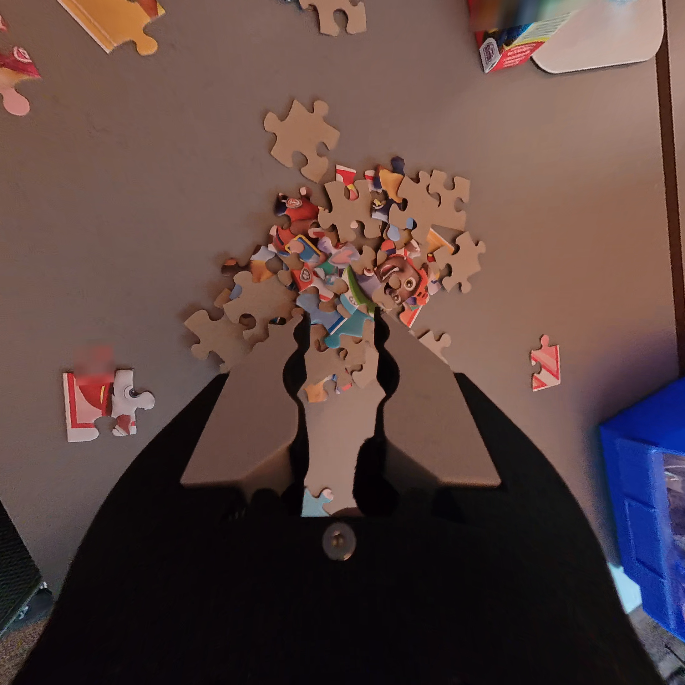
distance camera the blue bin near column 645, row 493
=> Roughly 0.253 m.
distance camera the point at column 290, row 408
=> Roughly 0.080 m.
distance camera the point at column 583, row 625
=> Roughly 0.041 m.
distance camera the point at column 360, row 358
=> Roughly 0.202 m.
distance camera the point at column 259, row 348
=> Roughly 0.104 m.
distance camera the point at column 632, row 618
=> Roughly 1.662 m.
